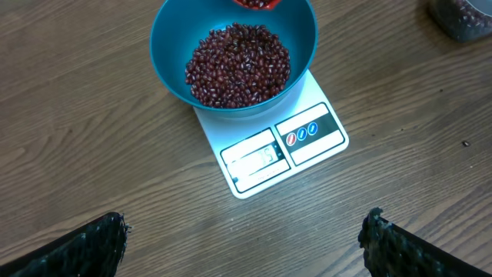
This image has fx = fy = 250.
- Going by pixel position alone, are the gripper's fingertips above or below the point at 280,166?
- below
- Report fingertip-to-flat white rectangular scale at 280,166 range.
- 20.1 cm
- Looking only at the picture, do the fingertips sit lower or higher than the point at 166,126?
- lower
